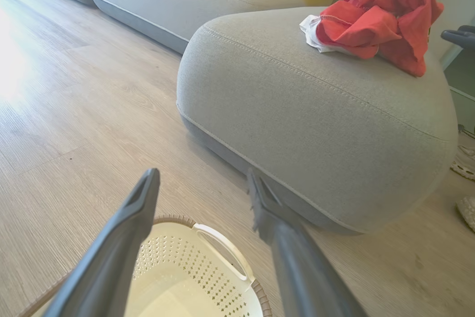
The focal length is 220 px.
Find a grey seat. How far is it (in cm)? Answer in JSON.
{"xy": [338, 123], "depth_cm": 37.2}
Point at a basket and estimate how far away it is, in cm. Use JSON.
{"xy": [188, 283], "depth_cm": 41.2}
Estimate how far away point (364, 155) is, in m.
0.362
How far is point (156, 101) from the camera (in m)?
0.837
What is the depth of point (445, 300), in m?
0.486
